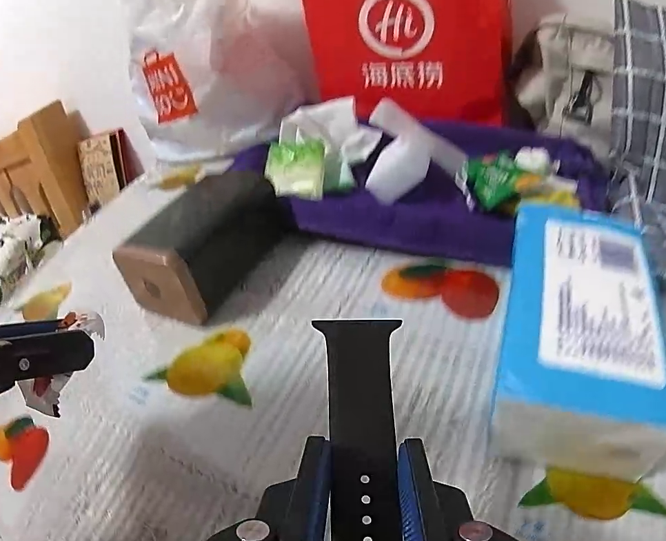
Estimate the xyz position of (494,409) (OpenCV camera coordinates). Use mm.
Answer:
(68, 57, 163)

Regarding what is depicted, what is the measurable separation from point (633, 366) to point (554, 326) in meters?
0.042

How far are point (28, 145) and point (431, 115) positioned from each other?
3.081ft

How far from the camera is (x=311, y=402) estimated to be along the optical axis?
23.3cm

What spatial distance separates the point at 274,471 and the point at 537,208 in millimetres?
225

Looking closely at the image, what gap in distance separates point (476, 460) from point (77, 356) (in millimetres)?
199

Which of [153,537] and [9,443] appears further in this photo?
[9,443]

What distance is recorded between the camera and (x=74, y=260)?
1.428 feet

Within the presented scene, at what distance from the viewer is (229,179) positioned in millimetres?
348

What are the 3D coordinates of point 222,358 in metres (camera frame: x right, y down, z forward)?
(-0.075, 0.057, 0.273)

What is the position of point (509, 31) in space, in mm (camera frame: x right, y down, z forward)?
(201, -299, 424)

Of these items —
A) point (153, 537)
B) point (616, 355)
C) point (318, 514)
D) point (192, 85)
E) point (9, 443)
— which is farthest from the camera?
point (192, 85)

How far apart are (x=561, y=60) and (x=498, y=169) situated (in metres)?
0.181

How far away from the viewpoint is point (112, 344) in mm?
305

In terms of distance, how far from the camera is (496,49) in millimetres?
389

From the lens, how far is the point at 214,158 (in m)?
0.559

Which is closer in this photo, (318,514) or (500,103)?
(318,514)

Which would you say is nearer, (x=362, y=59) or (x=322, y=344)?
(x=322, y=344)

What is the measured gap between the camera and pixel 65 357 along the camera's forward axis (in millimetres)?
160

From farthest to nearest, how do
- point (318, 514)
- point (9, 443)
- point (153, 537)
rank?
point (9, 443) > point (153, 537) > point (318, 514)

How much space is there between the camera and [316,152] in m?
0.401

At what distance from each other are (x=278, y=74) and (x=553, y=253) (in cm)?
42.9

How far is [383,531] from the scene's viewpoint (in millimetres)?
97
